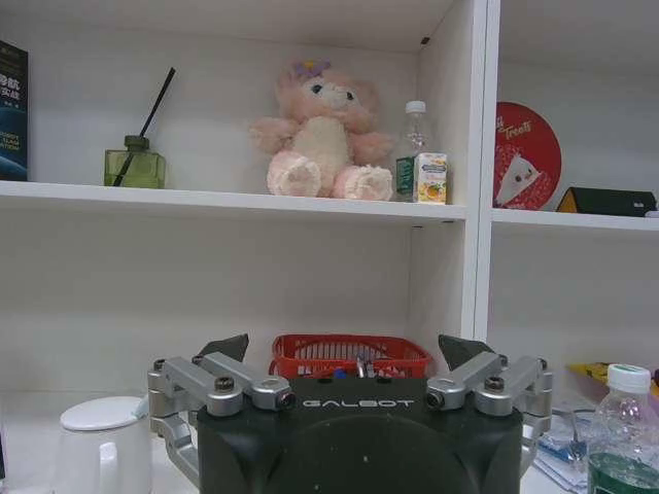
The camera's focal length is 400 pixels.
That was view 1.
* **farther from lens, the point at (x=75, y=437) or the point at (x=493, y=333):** the point at (x=493, y=333)
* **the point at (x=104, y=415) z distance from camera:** 40.2 cm
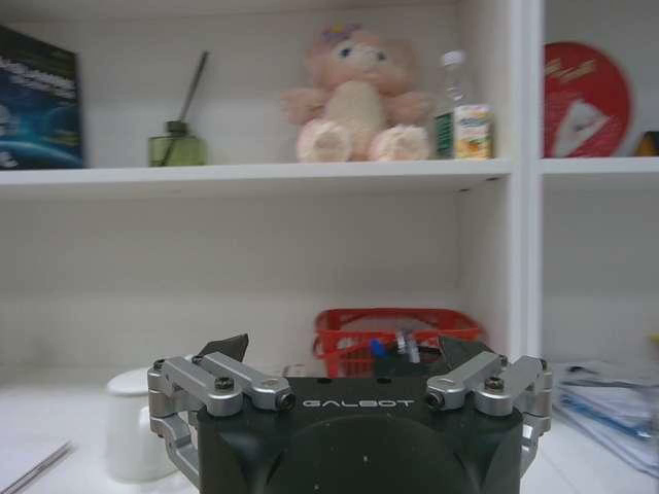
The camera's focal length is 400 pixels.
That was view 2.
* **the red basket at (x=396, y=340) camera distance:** 54.8 cm
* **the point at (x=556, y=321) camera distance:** 71.9 cm
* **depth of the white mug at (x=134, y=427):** 39.7 cm
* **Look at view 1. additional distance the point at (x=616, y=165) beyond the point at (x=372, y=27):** 12.9 cm
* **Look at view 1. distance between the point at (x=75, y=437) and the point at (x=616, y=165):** 100.1 cm
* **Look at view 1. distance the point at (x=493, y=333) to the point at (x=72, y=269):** 79.5 cm
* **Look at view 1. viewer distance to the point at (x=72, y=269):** 70.8 cm
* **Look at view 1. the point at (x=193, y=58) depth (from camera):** 72.4 cm
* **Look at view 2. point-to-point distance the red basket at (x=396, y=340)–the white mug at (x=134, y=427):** 32.9 cm
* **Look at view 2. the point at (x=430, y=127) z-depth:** 62.7 cm
